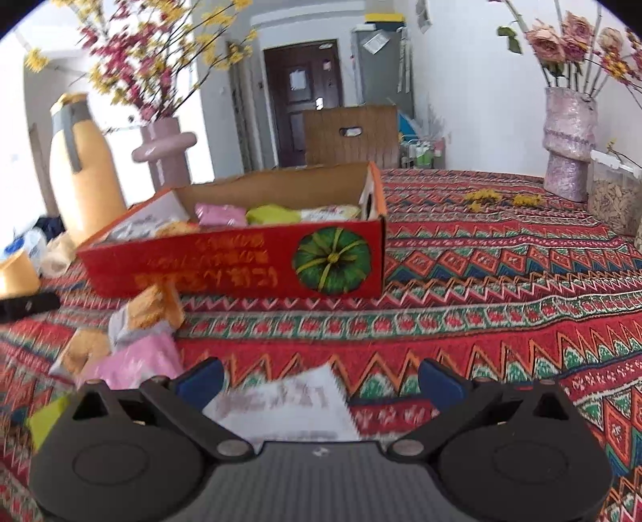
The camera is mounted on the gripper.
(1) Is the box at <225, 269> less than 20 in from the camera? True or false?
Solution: True
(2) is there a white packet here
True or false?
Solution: True
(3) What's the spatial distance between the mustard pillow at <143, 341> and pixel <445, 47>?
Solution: I don't see a mustard pillow.
